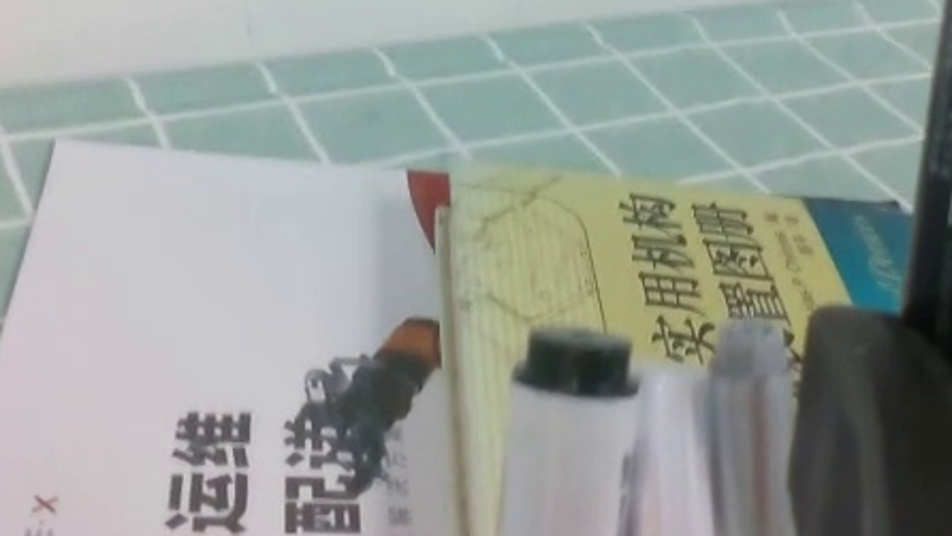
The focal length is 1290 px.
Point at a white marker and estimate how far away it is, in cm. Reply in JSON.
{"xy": [575, 393], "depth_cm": 14.9}
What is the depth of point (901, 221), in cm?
38.7
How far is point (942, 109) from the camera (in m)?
0.109
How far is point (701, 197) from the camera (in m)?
0.381
